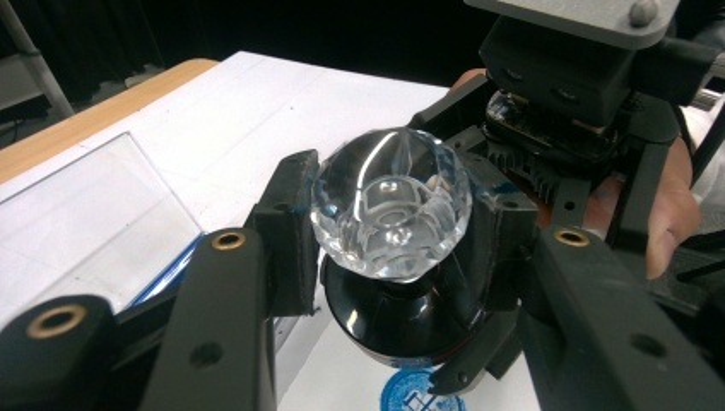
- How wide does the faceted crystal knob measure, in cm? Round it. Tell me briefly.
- Around 4 cm, I'd say.
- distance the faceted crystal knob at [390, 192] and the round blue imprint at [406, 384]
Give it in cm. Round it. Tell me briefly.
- roughly 15 cm
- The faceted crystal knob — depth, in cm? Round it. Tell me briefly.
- Maybe 9 cm.
